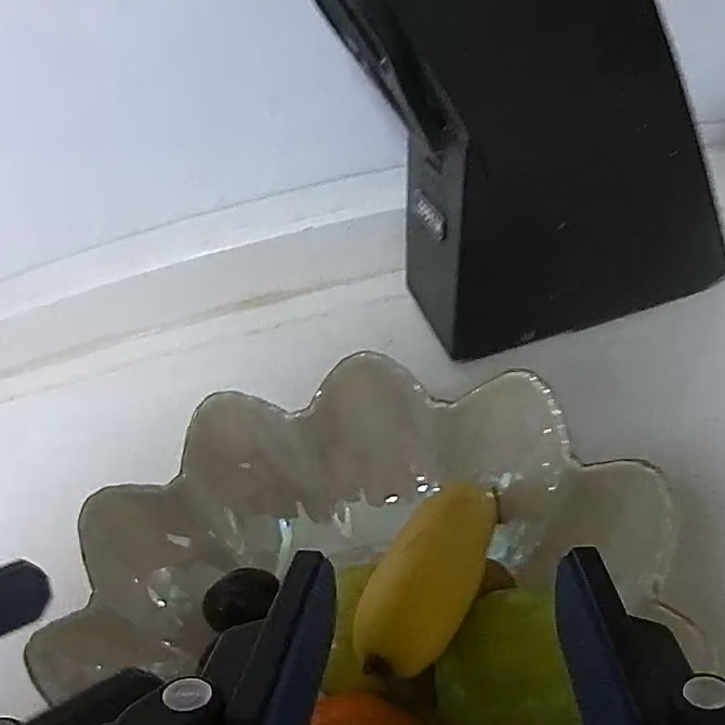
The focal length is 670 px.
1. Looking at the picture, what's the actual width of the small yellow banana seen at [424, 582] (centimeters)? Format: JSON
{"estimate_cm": 2.6}
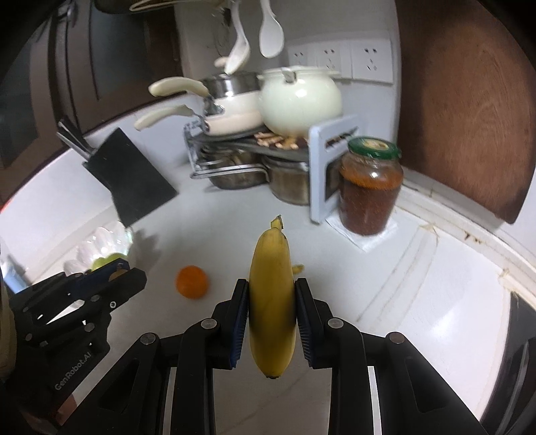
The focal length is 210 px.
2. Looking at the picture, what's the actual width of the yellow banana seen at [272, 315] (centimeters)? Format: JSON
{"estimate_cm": 2.4}
